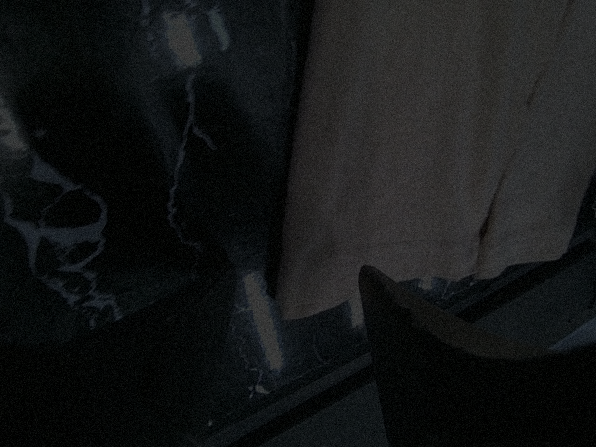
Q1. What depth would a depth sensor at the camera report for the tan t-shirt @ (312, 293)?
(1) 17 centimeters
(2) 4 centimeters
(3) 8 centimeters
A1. 1

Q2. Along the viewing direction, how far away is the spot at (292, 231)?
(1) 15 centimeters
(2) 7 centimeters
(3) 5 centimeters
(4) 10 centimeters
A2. 1

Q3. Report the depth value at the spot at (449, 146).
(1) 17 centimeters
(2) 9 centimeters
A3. 1

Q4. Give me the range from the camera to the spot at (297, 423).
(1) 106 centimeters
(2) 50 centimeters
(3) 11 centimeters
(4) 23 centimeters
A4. 4

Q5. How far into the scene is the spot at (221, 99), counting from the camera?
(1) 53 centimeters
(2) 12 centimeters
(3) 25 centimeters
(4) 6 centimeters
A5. 2

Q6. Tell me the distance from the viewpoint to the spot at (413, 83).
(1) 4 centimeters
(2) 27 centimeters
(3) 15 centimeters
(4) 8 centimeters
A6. 3

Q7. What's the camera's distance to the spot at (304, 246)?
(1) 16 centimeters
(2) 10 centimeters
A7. 1

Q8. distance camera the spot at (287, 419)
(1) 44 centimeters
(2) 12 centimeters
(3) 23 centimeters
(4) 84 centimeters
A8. 3

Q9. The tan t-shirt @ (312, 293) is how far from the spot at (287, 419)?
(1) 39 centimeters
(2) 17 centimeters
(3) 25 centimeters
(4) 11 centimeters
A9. 4

